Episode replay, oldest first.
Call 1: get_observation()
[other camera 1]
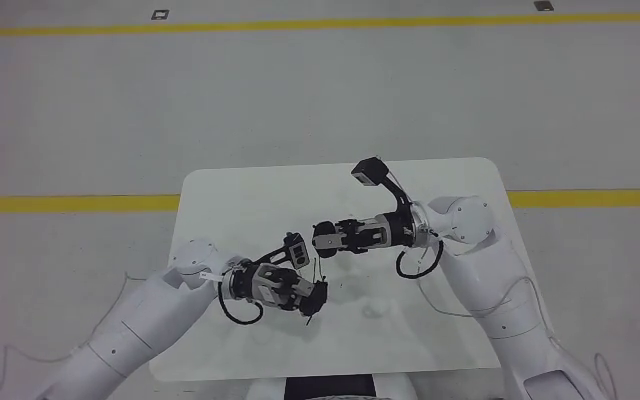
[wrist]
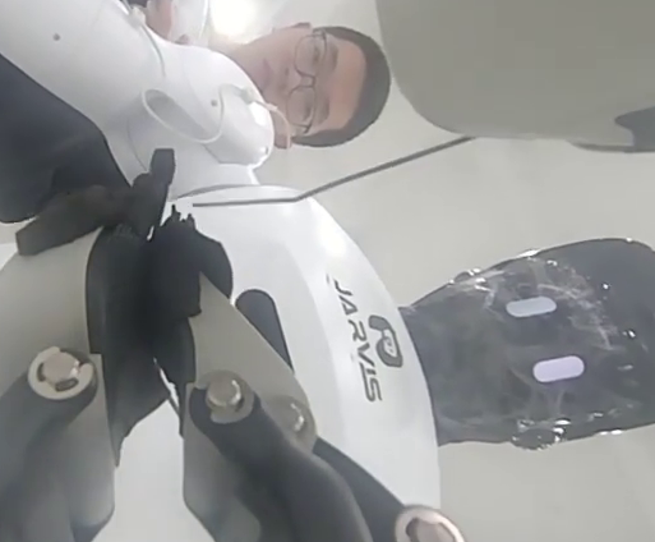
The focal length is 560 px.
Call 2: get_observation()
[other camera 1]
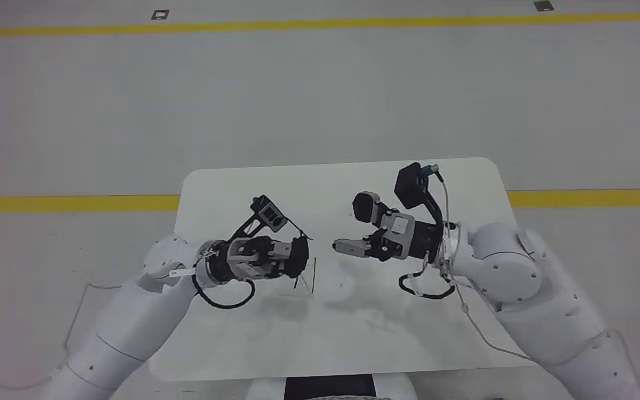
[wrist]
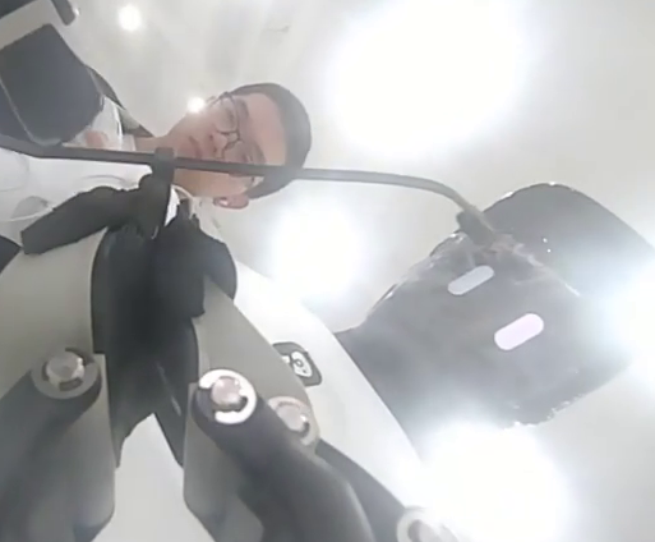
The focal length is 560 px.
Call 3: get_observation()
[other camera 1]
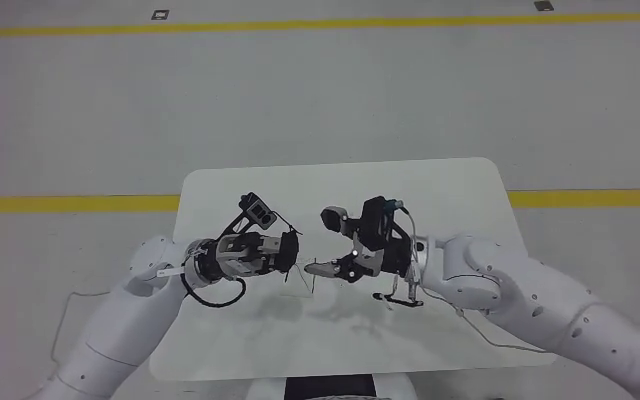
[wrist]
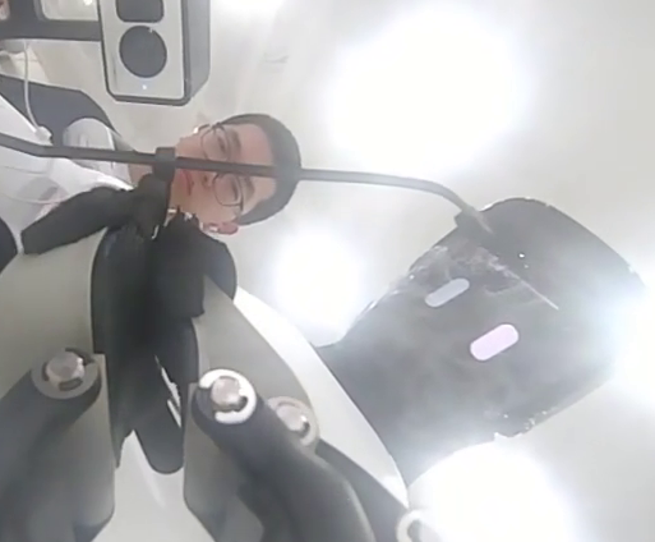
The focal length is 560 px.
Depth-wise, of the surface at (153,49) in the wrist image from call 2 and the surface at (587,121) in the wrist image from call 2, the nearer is the surface at (587,121) in the wrist image from call 2.
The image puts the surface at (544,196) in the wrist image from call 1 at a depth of 177.6 in.
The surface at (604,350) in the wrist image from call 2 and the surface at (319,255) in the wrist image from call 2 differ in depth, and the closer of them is the surface at (604,350) in the wrist image from call 2.
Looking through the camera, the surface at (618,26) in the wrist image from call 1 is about 2.9 in away.
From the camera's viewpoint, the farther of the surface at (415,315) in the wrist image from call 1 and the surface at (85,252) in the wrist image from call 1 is the surface at (415,315) in the wrist image from call 1.
